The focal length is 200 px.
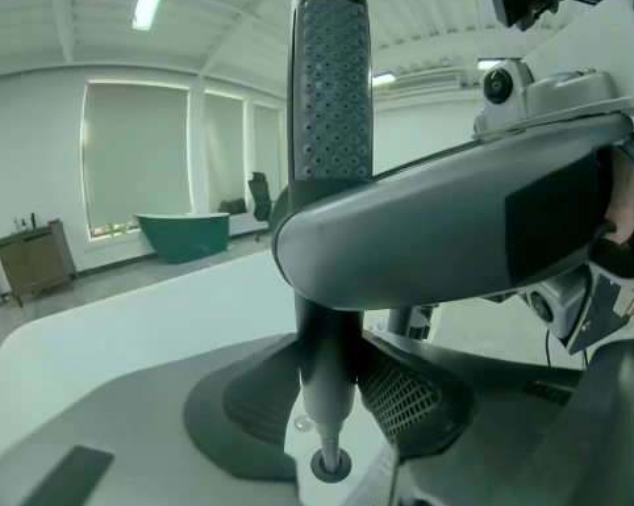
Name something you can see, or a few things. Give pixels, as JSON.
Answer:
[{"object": "round holder", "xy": [328, 465]}]

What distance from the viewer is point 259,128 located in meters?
3.27

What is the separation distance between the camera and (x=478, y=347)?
0.94m

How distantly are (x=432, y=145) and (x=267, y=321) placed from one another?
3988mm

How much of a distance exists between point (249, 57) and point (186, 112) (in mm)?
1315

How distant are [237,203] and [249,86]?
6.890 feet

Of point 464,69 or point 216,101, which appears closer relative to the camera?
point 464,69

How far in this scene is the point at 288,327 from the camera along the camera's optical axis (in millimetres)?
897

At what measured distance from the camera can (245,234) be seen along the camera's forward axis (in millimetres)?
3543

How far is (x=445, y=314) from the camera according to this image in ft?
4.30

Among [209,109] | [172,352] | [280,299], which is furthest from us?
[209,109]

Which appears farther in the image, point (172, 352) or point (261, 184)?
point (261, 184)

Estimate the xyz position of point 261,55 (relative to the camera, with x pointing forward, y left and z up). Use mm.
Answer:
(2039, 855, 2878)

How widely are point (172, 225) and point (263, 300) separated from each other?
1990 millimetres

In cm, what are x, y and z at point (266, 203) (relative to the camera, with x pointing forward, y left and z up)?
(334.4, 89.2, 86.7)

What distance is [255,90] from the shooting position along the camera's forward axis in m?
2.90

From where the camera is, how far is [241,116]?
2974 millimetres

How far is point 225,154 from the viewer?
300.6 cm
